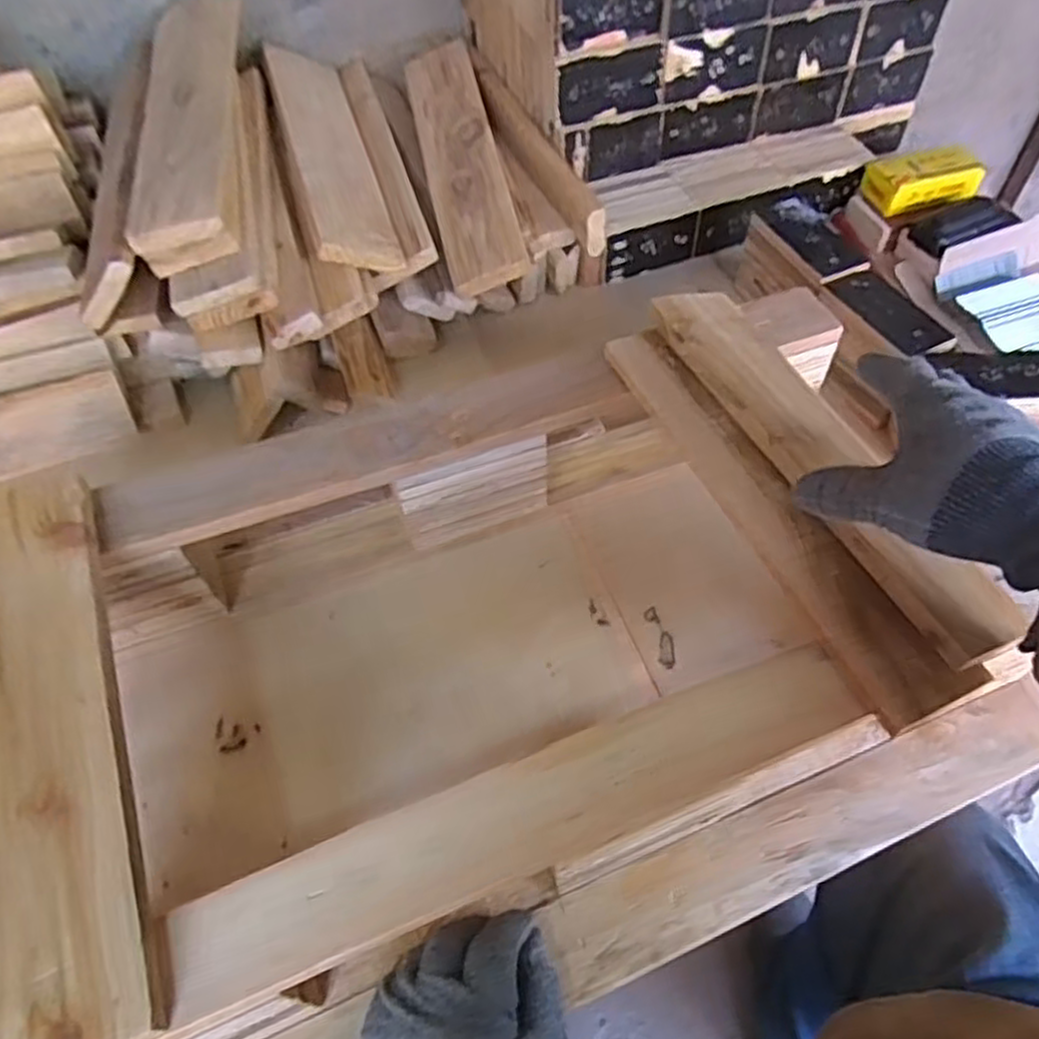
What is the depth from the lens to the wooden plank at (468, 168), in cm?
77.5
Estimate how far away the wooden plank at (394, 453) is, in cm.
53.9
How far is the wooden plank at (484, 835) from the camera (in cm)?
40.5
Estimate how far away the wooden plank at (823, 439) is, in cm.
51.3
